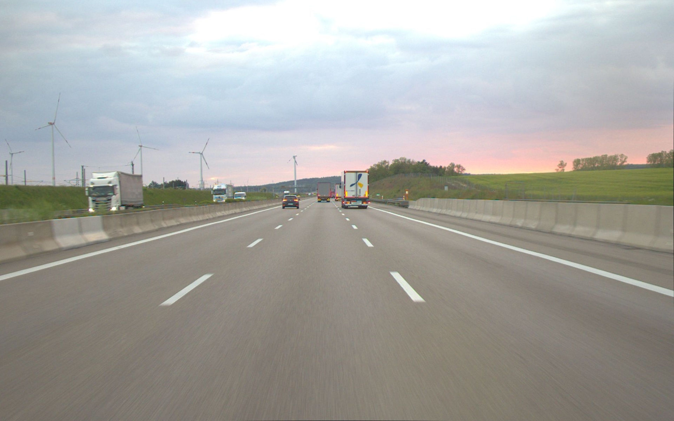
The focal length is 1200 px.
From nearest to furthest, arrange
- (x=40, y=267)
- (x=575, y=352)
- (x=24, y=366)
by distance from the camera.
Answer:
(x=24, y=366)
(x=575, y=352)
(x=40, y=267)

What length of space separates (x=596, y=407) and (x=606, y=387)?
0.85 meters

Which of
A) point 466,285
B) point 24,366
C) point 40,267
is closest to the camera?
point 24,366

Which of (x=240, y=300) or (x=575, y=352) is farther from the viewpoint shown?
(x=240, y=300)

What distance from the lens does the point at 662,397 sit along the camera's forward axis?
29.9 ft

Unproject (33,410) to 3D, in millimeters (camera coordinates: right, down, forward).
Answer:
(-2151, 1448, 8577)

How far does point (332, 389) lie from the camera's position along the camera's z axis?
31.3 feet

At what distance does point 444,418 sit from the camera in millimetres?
8283

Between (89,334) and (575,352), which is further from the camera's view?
(89,334)

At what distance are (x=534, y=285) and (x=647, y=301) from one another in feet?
10.3

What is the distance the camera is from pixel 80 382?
9.86 m

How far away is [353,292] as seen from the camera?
18995mm

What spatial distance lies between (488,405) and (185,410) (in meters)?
2.21

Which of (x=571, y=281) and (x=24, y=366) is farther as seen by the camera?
(x=571, y=281)

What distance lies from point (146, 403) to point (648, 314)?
8428 mm

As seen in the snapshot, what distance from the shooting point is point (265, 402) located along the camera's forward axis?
29.4 ft

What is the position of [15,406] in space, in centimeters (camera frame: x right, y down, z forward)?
(-232, 144, 875)

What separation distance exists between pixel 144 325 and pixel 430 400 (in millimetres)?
6067

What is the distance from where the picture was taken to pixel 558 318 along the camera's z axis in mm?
14978

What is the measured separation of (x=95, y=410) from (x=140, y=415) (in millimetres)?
416

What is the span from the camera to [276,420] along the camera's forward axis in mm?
8185

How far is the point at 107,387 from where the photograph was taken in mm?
9675

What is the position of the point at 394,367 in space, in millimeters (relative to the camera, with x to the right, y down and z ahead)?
(533, 1432, 10764)
